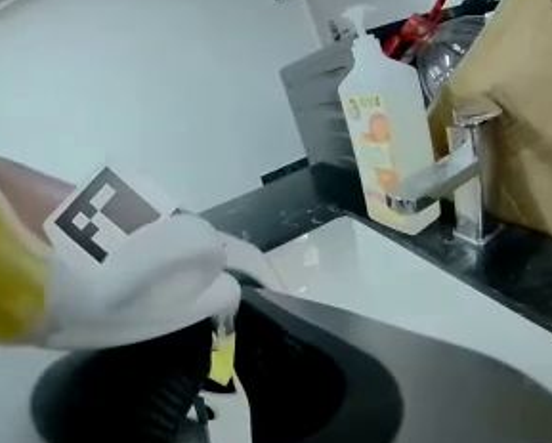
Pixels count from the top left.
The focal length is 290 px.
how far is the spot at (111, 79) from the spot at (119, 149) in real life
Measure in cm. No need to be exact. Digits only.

58

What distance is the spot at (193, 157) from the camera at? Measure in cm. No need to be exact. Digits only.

224

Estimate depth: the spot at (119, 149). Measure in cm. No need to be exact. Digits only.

202

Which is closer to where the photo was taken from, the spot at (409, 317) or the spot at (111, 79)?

spot at (409, 317)

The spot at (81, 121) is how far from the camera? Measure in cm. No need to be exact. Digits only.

185

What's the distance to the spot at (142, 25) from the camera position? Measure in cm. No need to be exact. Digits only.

176

